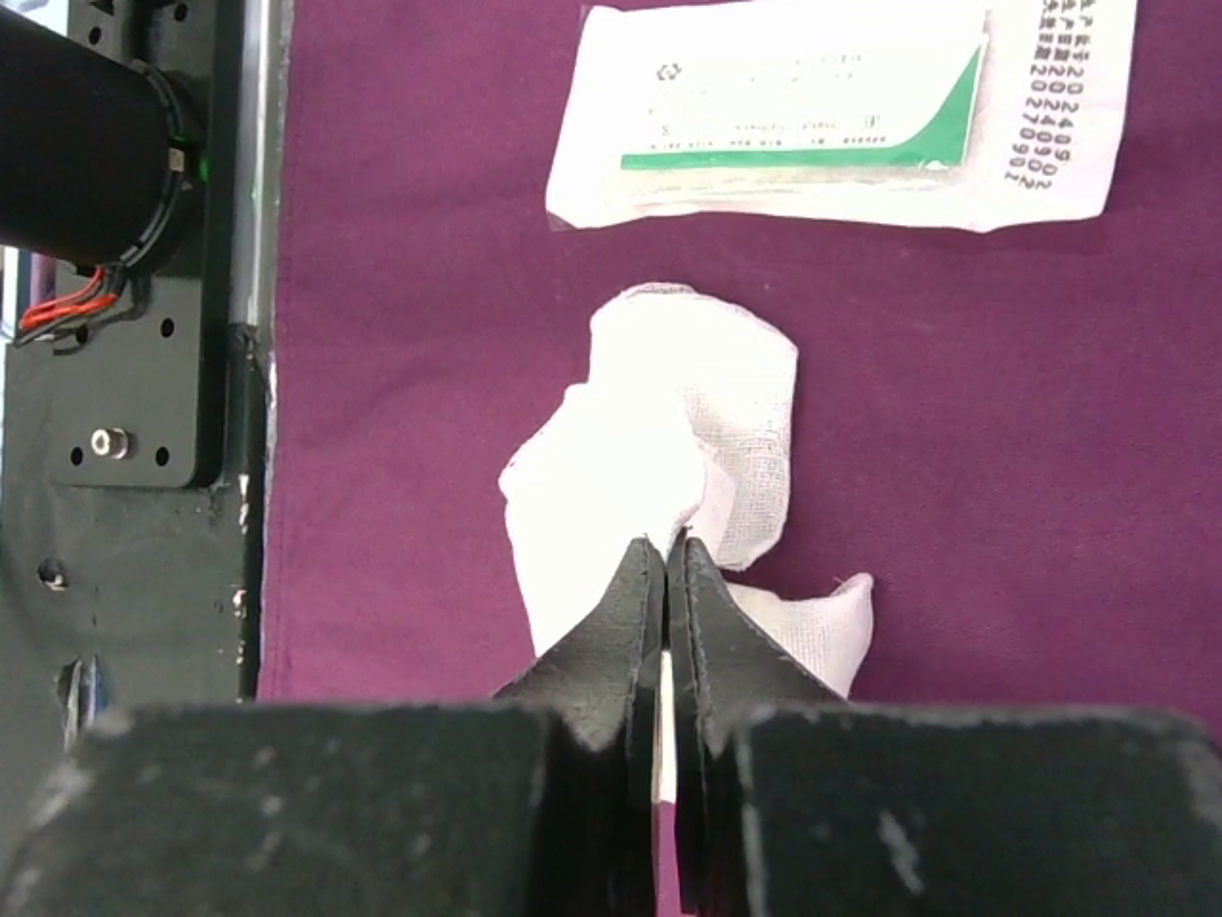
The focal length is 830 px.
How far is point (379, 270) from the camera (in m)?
0.233
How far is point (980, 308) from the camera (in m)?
0.174
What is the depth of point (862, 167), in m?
0.176
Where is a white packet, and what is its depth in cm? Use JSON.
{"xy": [909, 113], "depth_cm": 17.4}
